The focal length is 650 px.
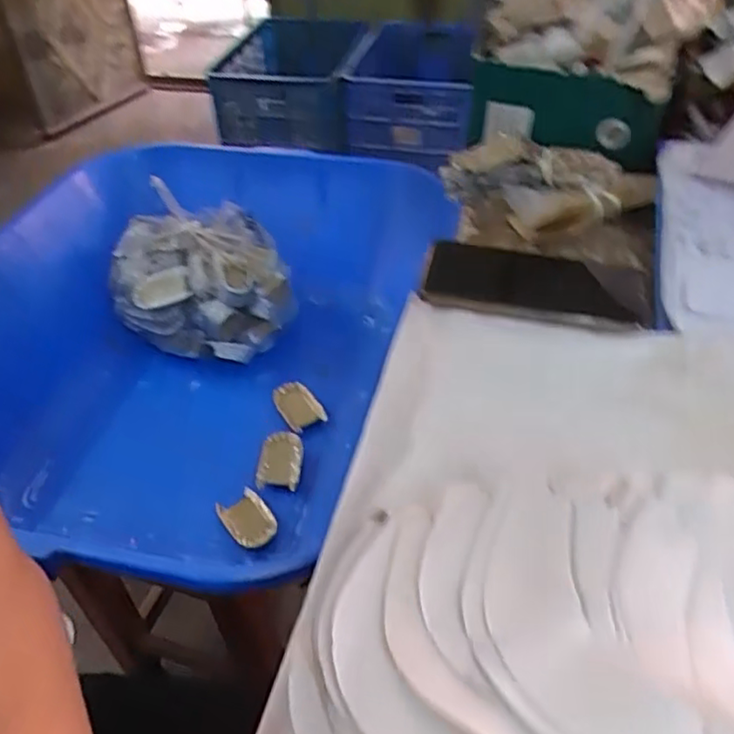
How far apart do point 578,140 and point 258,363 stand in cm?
42.5

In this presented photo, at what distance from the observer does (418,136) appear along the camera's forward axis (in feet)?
6.21

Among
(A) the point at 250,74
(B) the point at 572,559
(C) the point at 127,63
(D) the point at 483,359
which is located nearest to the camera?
(B) the point at 572,559

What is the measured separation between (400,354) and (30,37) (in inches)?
88.77

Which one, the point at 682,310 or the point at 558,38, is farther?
the point at 558,38

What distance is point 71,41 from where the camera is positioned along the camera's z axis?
2.11 m

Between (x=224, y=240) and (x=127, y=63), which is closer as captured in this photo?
(x=224, y=240)

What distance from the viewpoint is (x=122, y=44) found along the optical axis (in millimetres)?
2431

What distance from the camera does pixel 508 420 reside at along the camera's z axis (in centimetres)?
38.1

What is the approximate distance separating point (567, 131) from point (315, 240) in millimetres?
373

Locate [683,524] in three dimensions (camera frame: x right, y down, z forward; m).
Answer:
(0.131, 0.065, 0.267)

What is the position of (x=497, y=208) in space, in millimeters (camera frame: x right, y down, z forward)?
(117, -143, 582)

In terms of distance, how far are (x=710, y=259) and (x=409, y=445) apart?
276 millimetres

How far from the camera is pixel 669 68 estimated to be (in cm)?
59.1

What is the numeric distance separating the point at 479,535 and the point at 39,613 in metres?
0.19

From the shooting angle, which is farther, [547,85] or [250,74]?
[250,74]

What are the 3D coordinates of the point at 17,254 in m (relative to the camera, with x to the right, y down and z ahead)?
(-0.417, -0.135, 0.772)

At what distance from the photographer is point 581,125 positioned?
61.5 centimetres

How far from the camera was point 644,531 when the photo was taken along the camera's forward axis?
26.4 cm

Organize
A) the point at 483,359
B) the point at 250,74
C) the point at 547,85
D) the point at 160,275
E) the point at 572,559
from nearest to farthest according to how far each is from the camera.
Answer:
the point at 572,559, the point at 483,359, the point at 547,85, the point at 160,275, the point at 250,74

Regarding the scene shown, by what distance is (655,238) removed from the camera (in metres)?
0.52

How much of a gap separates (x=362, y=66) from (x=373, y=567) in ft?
6.20

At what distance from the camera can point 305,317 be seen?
0.84 meters
